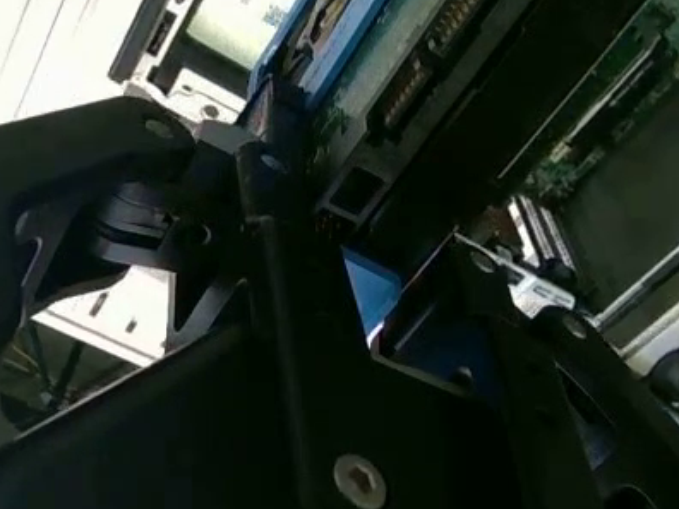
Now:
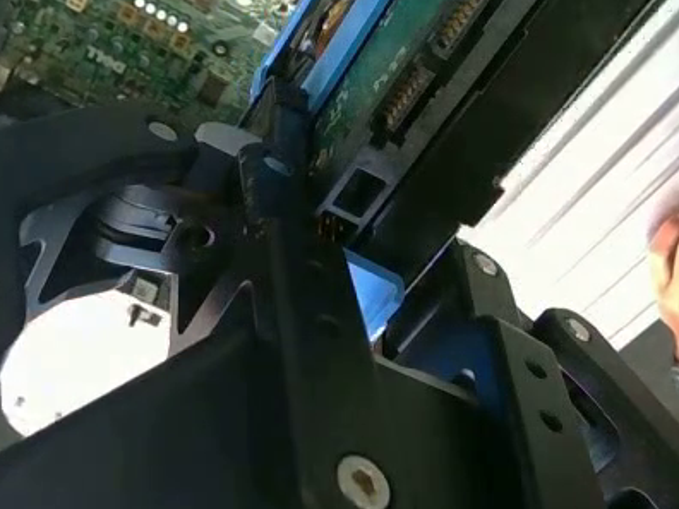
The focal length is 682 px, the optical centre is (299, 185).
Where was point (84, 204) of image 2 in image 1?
on the gripper
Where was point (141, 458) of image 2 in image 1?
on the gripper
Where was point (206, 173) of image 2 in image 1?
moved
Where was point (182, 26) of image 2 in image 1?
hidden
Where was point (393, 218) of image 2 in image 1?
moved
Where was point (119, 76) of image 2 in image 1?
hidden
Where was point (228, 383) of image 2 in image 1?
on the gripper
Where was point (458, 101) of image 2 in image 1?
moved
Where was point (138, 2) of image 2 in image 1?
hidden
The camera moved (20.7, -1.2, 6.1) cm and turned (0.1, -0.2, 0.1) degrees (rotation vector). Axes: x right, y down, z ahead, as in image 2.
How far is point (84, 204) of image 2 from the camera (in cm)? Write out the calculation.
Match in image 1: it moves with the camera, so can't triangulate
Estimated depth ≈ 10.3 cm
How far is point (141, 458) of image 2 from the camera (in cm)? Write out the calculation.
Match in image 1: it moves with the camera, so can't triangulate
Estimated depth ≈ 6.5 cm
